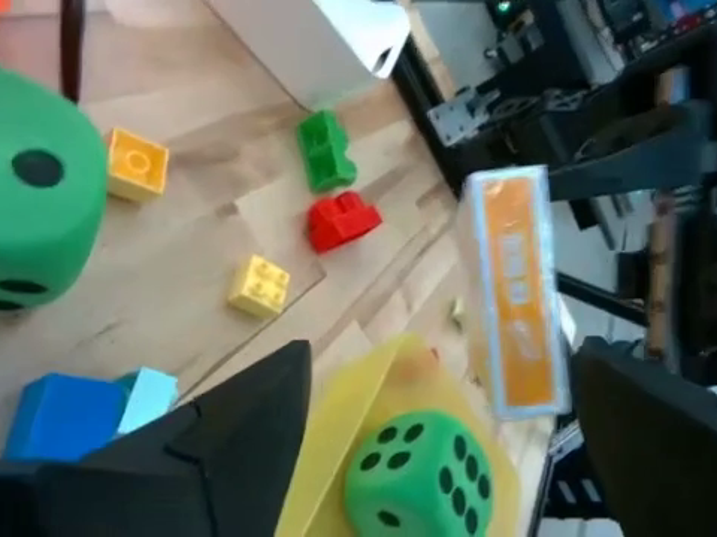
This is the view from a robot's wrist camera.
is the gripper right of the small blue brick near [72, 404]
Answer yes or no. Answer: Yes
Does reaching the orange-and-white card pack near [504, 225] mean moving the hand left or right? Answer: Right
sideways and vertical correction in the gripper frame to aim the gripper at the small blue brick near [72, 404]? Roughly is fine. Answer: Left by 15 cm, down by 7 cm
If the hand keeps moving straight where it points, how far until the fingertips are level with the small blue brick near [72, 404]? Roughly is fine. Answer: 8 cm
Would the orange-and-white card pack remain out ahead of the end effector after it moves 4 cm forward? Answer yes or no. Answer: No
